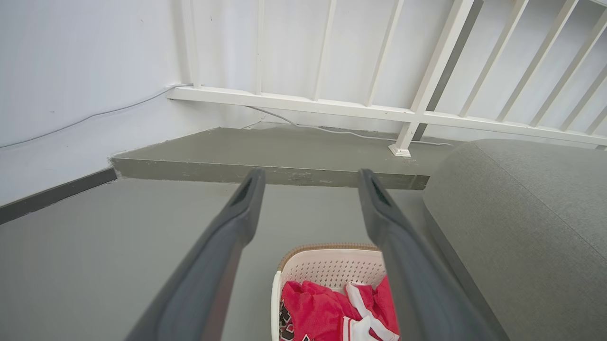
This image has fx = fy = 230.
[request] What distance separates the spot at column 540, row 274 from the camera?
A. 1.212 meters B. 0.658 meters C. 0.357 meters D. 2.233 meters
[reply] C. 0.357 meters
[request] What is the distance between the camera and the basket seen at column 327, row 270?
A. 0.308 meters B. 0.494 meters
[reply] B. 0.494 meters
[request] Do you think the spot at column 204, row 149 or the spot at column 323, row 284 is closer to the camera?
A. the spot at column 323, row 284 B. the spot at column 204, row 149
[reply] A. the spot at column 323, row 284
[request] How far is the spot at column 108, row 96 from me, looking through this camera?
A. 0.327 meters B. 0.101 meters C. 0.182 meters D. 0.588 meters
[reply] D. 0.588 meters
